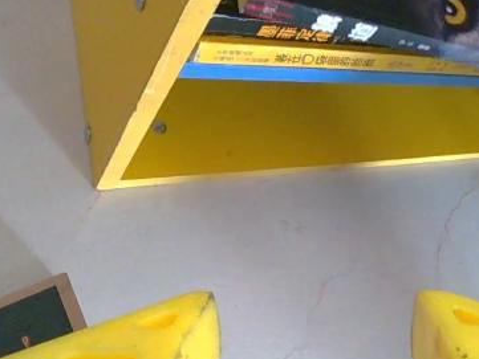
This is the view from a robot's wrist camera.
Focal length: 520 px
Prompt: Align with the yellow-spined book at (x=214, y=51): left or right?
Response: The side of the gripper that the yellow-spined book at (x=214, y=51) is on is the left.

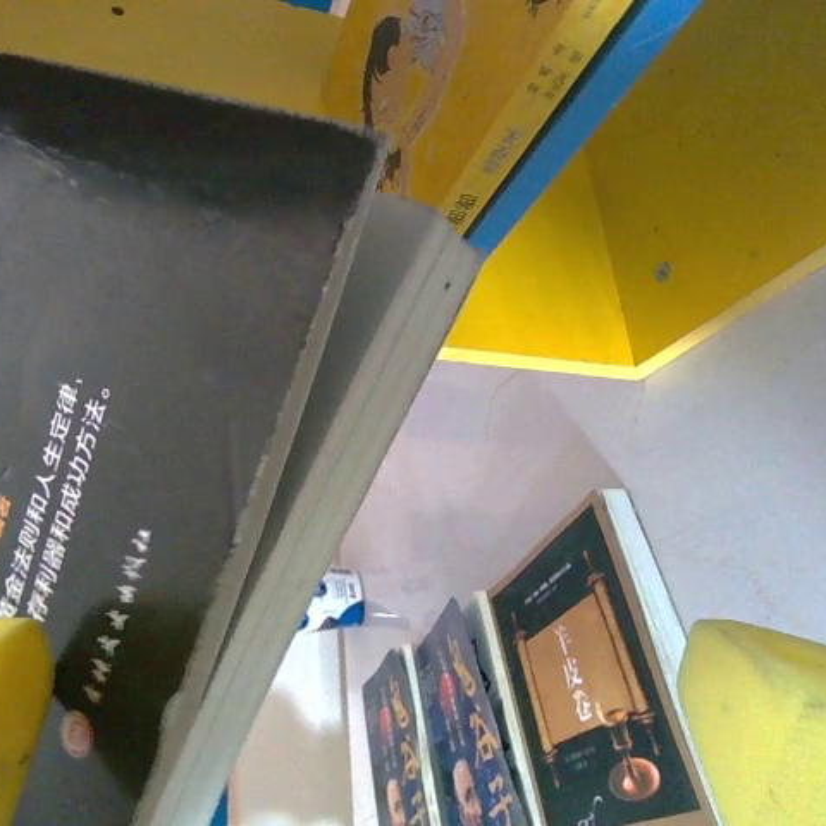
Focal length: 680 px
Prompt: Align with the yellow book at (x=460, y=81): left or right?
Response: The side of the gripper that the yellow book at (x=460, y=81) is on is the right.

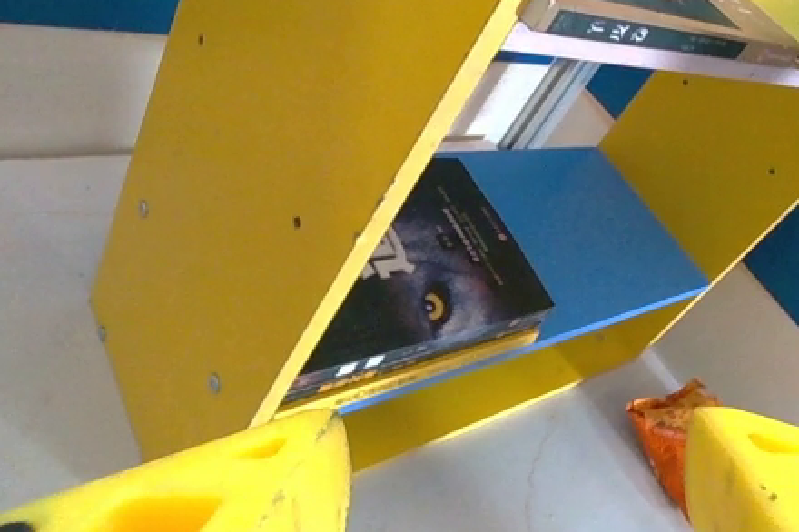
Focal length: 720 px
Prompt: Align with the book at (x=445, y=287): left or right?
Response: The side of the gripper that the book at (x=445, y=287) is on is the left.

